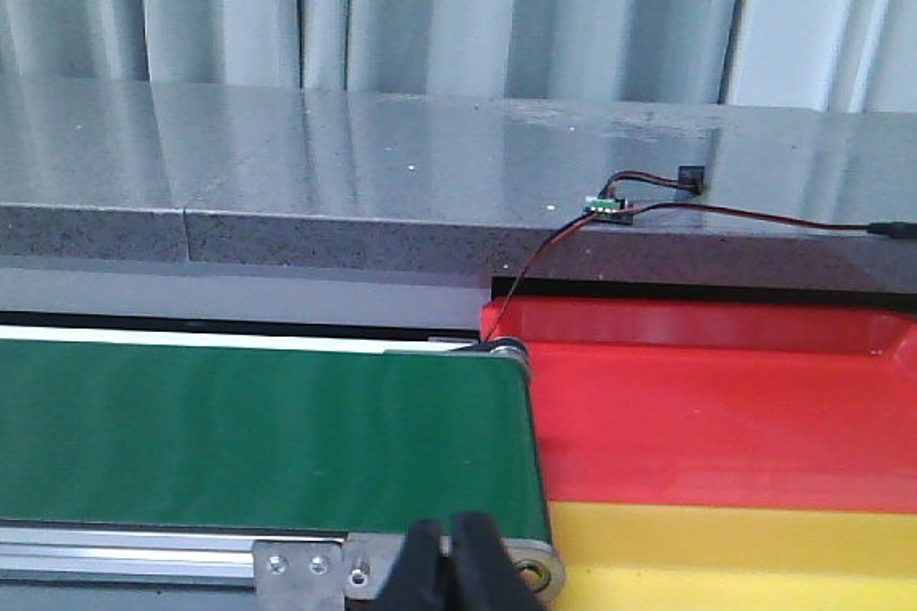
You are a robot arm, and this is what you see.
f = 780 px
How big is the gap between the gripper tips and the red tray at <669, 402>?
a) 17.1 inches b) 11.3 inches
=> a
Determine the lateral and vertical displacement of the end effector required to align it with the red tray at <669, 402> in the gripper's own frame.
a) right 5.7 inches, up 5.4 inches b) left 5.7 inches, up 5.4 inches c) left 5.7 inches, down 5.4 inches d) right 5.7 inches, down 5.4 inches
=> d
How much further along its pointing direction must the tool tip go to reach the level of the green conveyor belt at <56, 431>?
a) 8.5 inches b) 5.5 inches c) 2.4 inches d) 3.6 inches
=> a
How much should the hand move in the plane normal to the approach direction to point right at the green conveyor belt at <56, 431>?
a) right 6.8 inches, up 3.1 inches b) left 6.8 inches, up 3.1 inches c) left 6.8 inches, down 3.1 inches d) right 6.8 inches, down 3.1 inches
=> c
